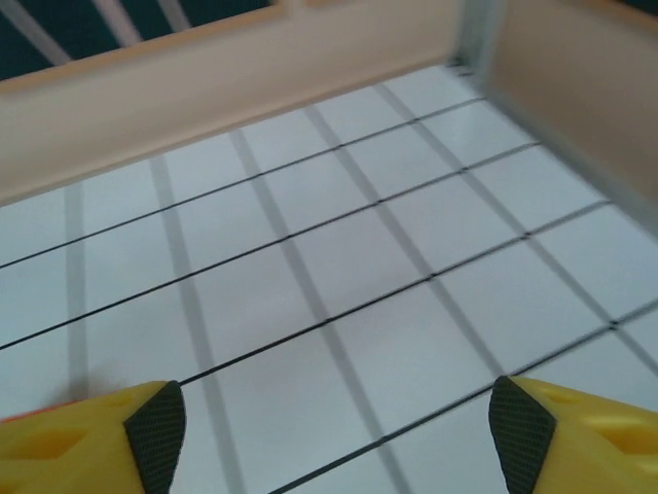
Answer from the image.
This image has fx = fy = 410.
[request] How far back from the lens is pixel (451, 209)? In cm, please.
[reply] Maybe 39.9 cm.
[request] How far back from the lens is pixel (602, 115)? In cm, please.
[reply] Maybe 42.8 cm.
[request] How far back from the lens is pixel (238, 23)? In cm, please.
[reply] Maybe 45.6 cm.
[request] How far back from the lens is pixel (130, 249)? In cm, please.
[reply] Maybe 40.4 cm.
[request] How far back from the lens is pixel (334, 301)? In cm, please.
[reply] Maybe 34.8 cm.
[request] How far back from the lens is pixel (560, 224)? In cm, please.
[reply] Maybe 37.5 cm.
